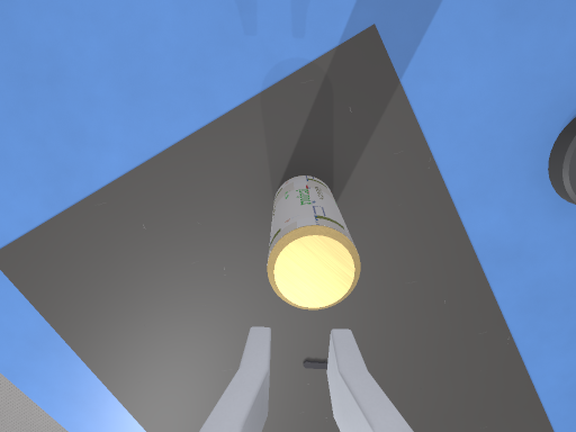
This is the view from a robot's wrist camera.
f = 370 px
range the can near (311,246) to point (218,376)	10.3 inches
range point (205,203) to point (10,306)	8.9 inches
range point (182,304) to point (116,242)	3.4 inches
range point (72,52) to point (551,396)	22.6 inches
